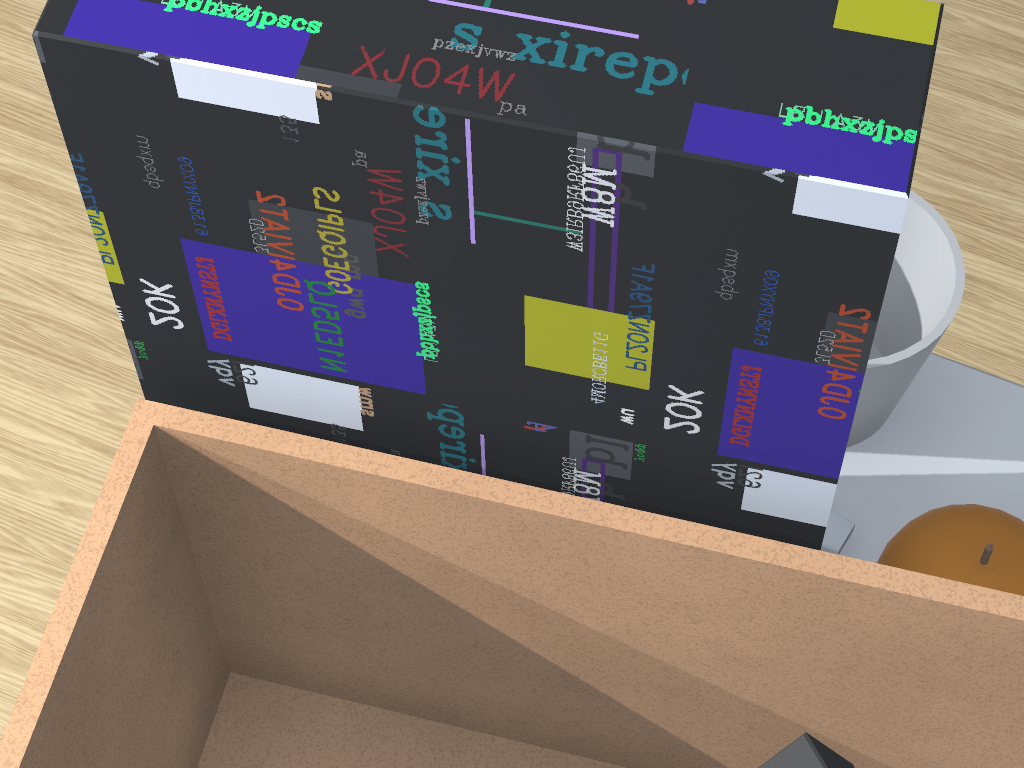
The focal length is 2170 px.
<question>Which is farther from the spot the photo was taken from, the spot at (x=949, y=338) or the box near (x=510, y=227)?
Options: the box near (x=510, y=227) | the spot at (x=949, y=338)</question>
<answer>the spot at (x=949, y=338)</answer>
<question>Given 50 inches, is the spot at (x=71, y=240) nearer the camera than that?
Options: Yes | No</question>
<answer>No</answer>
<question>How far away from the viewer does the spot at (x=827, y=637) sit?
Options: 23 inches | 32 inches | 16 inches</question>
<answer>23 inches</answer>
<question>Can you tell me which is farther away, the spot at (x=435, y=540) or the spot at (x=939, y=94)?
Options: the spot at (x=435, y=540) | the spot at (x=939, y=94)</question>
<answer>the spot at (x=939, y=94)</answer>
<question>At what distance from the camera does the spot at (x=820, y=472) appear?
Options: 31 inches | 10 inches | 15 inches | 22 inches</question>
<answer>22 inches</answer>
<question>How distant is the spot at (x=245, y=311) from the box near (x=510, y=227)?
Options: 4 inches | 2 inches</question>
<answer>4 inches</answer>
